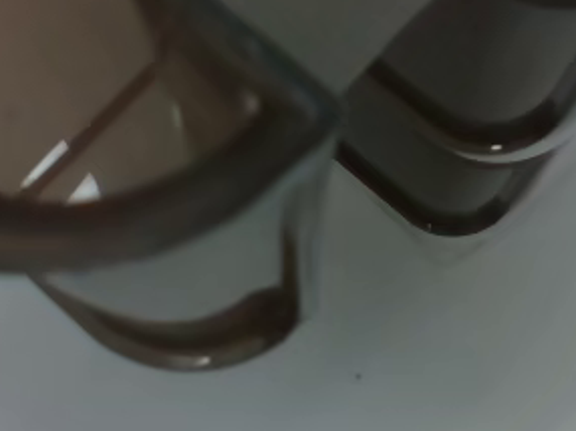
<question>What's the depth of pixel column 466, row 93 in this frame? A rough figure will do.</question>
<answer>about 23 centimeters</answer>
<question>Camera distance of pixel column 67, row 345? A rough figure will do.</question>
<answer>about 34 centimeters</answer>
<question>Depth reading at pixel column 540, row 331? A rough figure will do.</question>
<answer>about 34 centimeters</answer>
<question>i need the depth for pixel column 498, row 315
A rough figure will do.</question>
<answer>about 34 centimeters</answer>
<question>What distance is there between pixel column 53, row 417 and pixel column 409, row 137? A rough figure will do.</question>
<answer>about 13 centimeters</answer>
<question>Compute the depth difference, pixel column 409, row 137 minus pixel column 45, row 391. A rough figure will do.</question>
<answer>about -7 centimeters</answer>
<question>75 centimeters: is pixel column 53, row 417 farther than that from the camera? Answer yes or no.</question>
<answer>no</answer>
